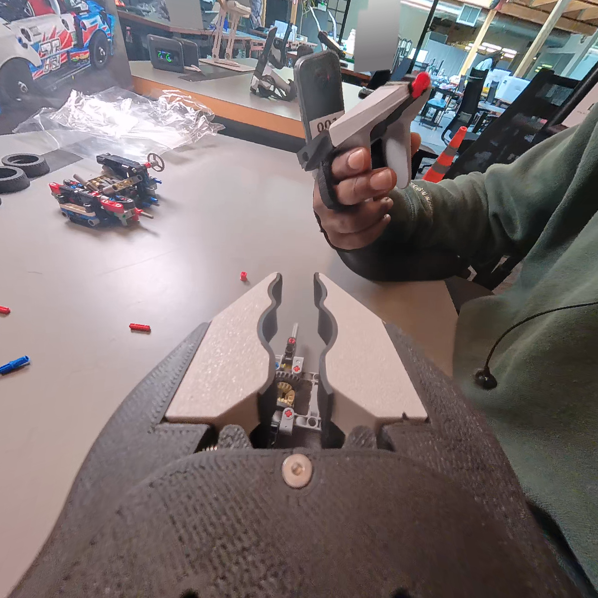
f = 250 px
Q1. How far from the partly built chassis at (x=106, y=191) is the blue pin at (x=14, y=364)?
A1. 206 mm

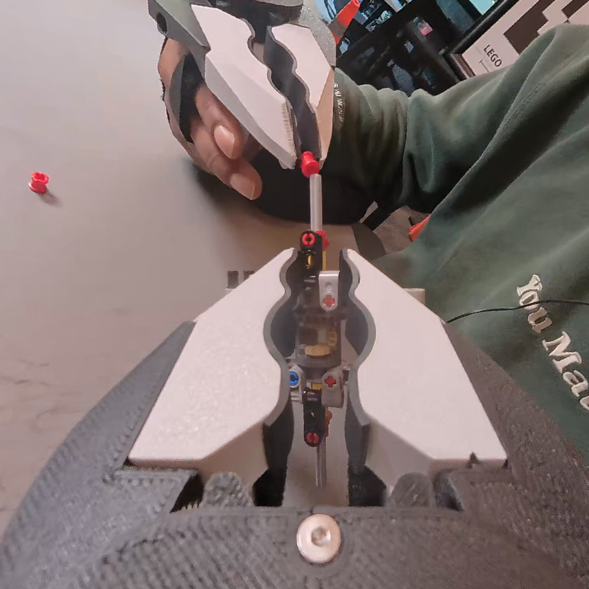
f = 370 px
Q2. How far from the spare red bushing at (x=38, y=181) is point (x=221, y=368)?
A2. 172 mm

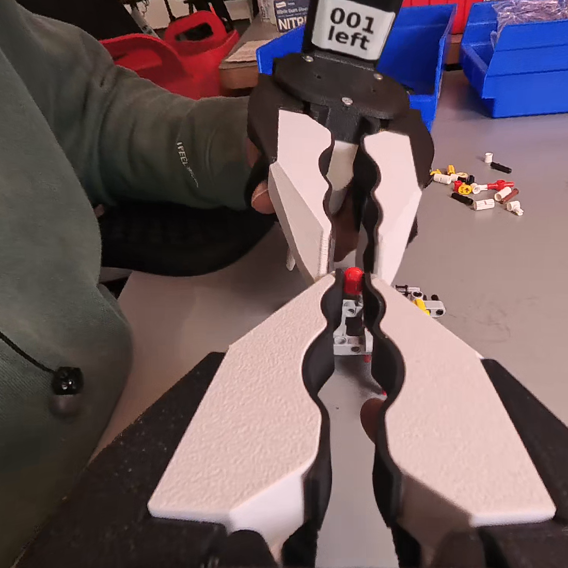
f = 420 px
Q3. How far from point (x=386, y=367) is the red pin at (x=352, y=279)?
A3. 47 mm

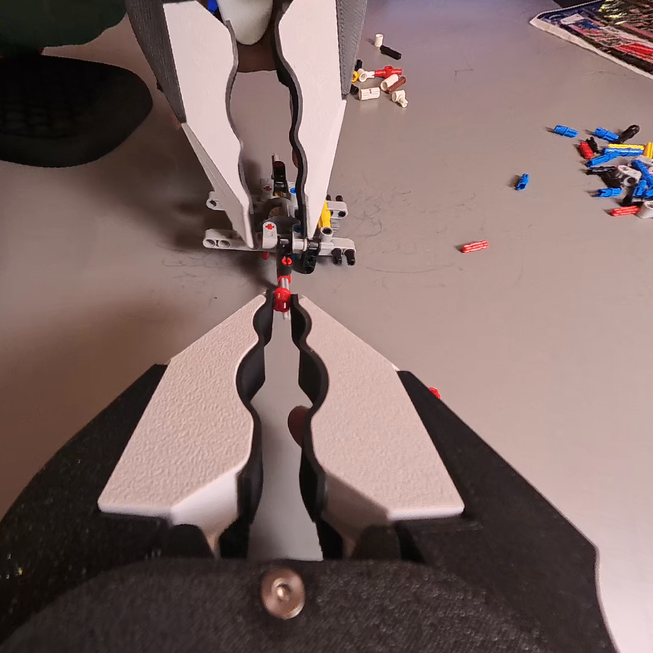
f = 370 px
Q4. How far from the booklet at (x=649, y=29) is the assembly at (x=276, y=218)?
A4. 475 mm

